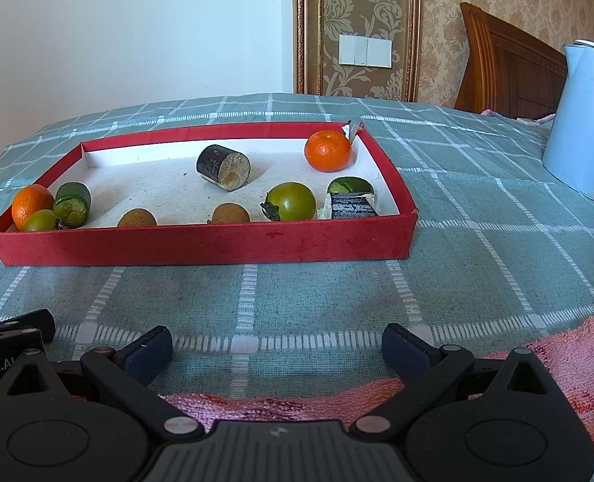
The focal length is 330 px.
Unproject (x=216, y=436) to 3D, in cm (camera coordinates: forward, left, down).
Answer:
(5.1, 1.4, 3.6)

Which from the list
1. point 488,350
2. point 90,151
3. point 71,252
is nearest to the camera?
point 488,350

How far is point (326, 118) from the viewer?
0.48m

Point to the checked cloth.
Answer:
[478,266]

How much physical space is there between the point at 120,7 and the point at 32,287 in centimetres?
83.1

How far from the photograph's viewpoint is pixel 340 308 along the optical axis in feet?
0.57

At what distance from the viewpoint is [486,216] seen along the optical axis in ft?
0.87

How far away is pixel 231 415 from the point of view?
106 millimetres

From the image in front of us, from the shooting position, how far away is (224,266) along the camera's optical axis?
0.20 metres

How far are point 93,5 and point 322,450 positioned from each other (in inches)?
39.42

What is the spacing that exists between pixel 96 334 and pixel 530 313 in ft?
0.86

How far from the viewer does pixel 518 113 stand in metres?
1.01

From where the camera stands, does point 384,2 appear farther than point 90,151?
Yes

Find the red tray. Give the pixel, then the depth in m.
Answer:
[202, 247], 0.187 m

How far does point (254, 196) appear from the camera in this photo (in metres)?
0.27

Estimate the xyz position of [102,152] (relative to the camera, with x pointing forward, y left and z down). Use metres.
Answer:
(0.321, 0.223, -0.105)

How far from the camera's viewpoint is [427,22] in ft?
2.80

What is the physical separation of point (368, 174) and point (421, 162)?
0.10m

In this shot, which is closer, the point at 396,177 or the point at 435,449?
the point at 435,449
